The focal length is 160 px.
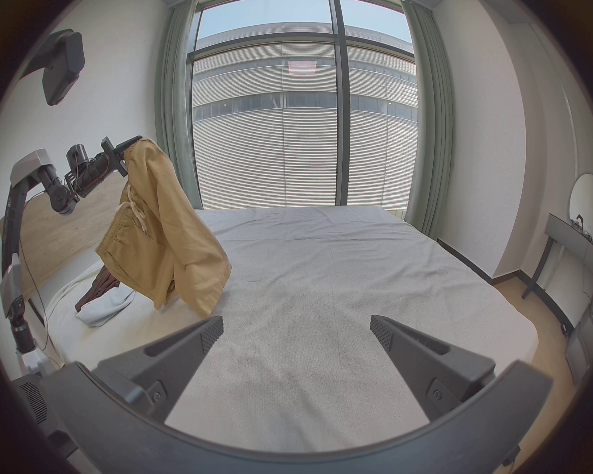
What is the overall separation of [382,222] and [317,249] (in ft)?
1.903

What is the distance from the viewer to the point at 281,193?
148.1 cm

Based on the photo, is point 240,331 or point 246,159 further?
point 246,159

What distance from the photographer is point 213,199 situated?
4.847 ft

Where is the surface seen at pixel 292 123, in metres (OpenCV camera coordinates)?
(-0.035, -1.009, 1.237)

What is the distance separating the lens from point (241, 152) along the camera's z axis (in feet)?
4.357

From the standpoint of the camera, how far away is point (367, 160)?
1.275m

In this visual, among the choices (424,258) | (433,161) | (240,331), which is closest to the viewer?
(240,331)

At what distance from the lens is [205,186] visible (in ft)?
4.692

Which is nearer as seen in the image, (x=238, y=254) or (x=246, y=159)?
(x=238, y=254)

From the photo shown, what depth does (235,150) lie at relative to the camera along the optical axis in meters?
1.317

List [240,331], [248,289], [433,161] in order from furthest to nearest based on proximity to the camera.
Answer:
[433,161], [248,289], [240,331]

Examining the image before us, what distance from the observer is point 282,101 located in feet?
3.775

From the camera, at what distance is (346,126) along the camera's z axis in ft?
3.726

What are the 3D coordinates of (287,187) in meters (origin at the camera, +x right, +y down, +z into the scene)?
(-0.086, -0.469, 1.461)

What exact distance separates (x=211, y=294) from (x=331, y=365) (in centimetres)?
31.0

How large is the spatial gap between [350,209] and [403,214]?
684 millimetres

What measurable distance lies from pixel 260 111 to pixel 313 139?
0.545 m

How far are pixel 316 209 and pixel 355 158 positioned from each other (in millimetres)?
585

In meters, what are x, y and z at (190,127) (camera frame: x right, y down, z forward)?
(-1.019, -1.051, 1.171)

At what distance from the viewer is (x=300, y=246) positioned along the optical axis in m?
0.709

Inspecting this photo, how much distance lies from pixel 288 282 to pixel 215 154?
1450mm

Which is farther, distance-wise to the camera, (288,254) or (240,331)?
(288,254)
